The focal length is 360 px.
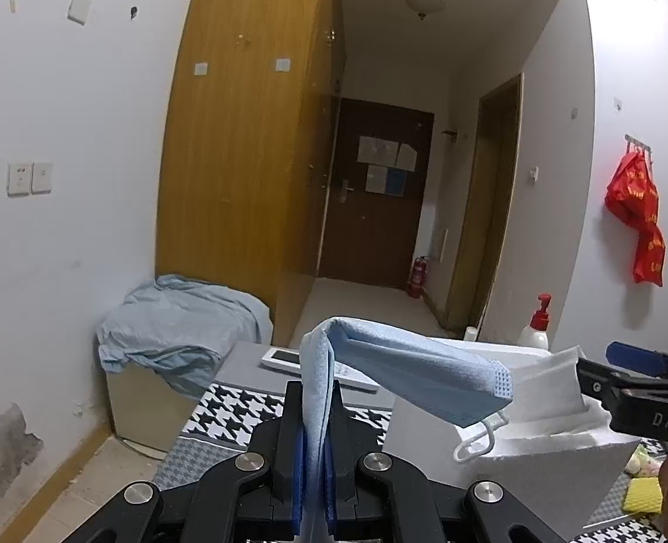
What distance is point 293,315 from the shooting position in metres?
2.298

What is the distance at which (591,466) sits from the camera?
178mm

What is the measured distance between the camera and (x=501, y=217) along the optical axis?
2278 millimetres

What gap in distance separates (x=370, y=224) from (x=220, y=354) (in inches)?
122.42

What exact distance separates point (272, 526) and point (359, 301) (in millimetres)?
3421

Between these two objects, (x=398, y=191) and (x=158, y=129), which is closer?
(x=158, y=129)

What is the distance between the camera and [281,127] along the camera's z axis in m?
1.366

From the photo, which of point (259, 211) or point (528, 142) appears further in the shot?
point (528, 142)

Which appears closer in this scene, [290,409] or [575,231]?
[290,409]

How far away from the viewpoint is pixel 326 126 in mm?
2603

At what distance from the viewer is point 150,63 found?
1.105 metres

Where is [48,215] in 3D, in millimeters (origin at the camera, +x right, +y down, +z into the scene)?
(-808, -179, 780)

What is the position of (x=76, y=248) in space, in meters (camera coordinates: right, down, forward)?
(-0.817, -0.089, 0.929)

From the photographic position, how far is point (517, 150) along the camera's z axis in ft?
6.526

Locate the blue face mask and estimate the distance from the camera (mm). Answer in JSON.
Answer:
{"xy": [402, 365], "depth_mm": 113}

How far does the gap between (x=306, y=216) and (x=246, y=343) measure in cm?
177.6

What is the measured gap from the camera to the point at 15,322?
67.7 centimetres

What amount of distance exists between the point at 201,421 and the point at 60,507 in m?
0.989
